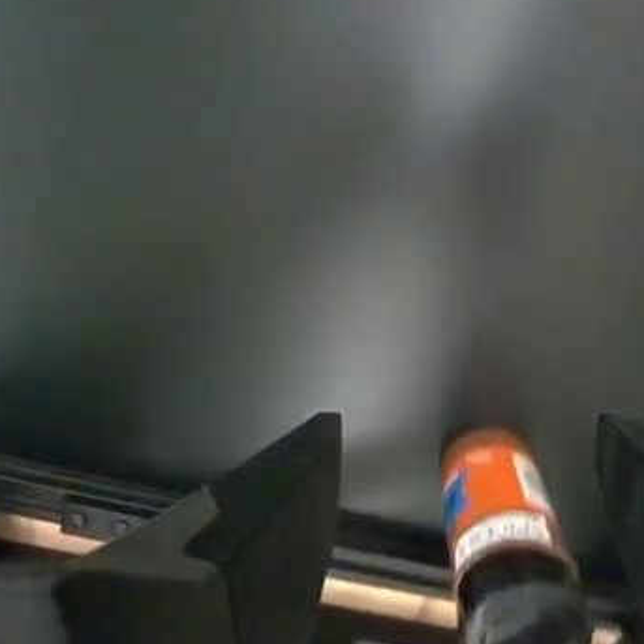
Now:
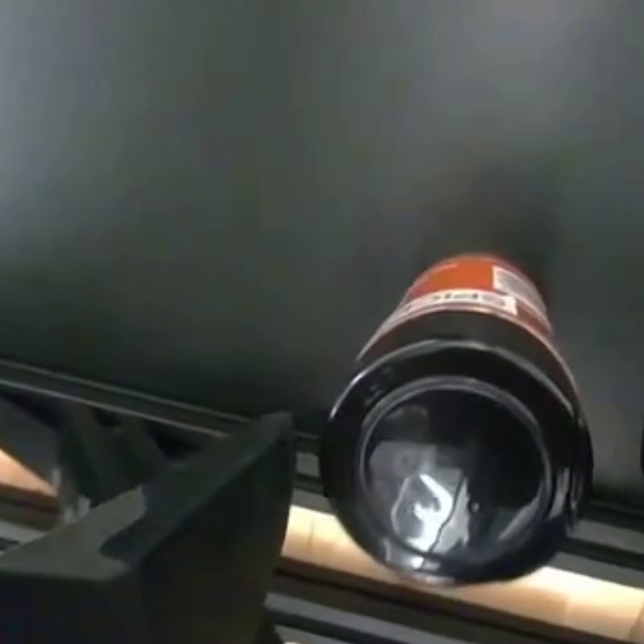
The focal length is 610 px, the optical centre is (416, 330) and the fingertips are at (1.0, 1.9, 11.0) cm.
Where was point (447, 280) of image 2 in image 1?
[492, 493]
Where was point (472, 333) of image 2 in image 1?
[529, 574]
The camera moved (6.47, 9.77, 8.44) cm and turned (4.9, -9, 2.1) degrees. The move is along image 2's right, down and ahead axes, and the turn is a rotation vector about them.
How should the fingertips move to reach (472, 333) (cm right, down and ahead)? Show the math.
Match in image 1: (529, 574)
Lens distortion: small
With the camera's turn undone = (529, 574) rotated by (-4.9, 9, -2.1) degrees = (650, 643)
Disparity in y = 643 - 333 = 310 px
Pixels from centre = 643 - 330 = 313 px
Depth = (focal length * move down - pixels from centre * move ahead) / disparity = (610 * 9.77 - 313 * 8.44) / 310 = (5959.7 - 2641.72) / 310 = 3317.98 / 310 = 10.7 cm
Right of the camera = (x - centre x) * depth / focal length = (472 - 416) * 10.7 / 610 = 1.0 cm
Down from the camera = (y - centre y) * depth / focal length = (333 - 330) * 10.7 / 610 = 0.1 cm
From the fingertips = (right, down, depth) - fingertips = (1.0, 0.1, 10.7) - (1.0, 1.9, 11.0) = (0.0, -1.8, -0.3) cm
Between the fingers? no
